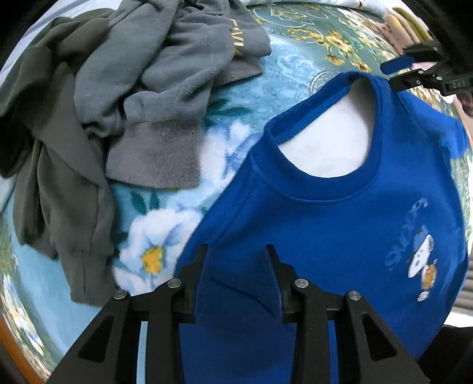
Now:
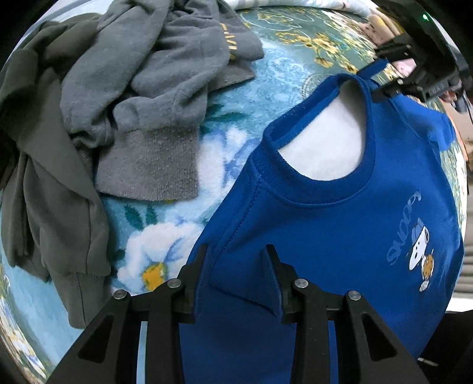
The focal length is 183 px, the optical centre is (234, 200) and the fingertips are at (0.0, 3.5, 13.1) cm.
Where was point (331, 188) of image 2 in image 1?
[331, 186]
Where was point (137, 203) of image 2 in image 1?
[142, 189]
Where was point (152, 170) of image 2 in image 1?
[156, 159]
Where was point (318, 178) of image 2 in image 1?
[317, 175]
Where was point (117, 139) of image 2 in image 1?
[126, 130]
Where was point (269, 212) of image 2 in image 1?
[267, 206]
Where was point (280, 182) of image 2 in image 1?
[279, 176]
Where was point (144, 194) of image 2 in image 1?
[148, 181]
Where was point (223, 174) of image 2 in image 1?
[224, 165]
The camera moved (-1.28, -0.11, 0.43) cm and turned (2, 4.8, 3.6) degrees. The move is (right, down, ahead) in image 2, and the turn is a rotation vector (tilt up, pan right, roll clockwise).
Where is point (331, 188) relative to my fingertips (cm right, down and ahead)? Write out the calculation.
Match in image 1: (331, 186)
Lens distortion: significant, but it mostly cancels in the depth
Corrected for the turn = (331, 186) rotated by (-2, -4.8, -3.6) degrees = (311, 187)
Shift in x = 311 - 331 = -20 px
Pixels from centre = 311 - 234 = 77 px
Depth = (focal length * move right - pixels from centre * move ahead) / shift = (183 * (-1.28) - 77 * 0.43) / (-20) = (-234.24 - 33.11) / (-20) = -267.35 / (-20) = 13.4 cm
Right of the camera ≈ 8.0 cm
Down from the camera ≈ -0.9 cm
Offset = (right, down, depth) - fingertips = (8.0, -0.9, 13.4) - (0.0, 3.5, 13.1) = (8.0, -4.4, 0.3) cm
Would closing now pinch that exact spot? no
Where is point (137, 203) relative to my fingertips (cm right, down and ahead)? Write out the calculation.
Match in image 1: (142, 189)
Lens distortion: significant, but it mostly cancels in the depth
Corrected for the turn = (142, 189) rotated by (-2, -4.8, -3.6) degrees = (122, 202)
Shift in x = 122 - 137 = -15 px
Pixels from centre = 122 - 234 = -112 px
Depth = (focal length * move right - pixels from centre * move ahead) / shift = (183 * (-1.28) - (-112) * 0.43) / (-15) = (-234.24 - (-48.16)) / (-15) = -186.08 / (-15) = 12.4 cm
Right of the camera ≈ -7.3 cm
Down from the camera ≈ 0.2 cm
Offset = (right, down, depth) - fingertips = (-7.3, 0.2, 12.4) - (0.0, 3.5, 13.1) = (-7.3, -3.3, -0.7) cm
Would closing now pinch that exact spot? no
